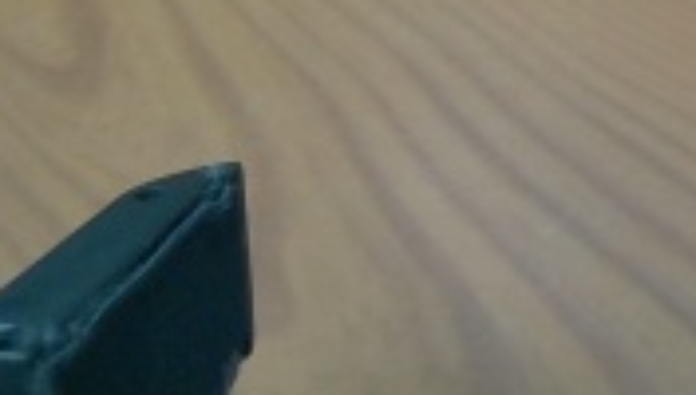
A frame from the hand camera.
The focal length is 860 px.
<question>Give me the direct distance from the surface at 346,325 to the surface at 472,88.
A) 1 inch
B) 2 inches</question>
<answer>B) 2 inches</answer>
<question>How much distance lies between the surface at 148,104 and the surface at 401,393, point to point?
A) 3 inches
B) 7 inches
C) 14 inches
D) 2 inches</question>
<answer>A) 3 inches</answer>
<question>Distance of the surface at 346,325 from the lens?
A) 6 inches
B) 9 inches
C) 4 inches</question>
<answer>A) 6 inches</answer>
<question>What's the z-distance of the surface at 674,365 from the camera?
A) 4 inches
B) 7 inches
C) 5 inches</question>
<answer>C) 5 inches</answer>
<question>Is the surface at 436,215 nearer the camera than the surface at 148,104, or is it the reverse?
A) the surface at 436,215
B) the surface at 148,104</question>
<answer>A) the surface at 436,215</answer>
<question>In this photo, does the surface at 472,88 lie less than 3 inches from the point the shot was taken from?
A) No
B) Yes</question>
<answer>A) No</answer>
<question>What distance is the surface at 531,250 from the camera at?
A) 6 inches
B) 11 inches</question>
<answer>A) 6 inches</answer>
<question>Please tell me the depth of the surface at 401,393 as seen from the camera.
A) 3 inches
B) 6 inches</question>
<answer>B) 6 inches</answer>
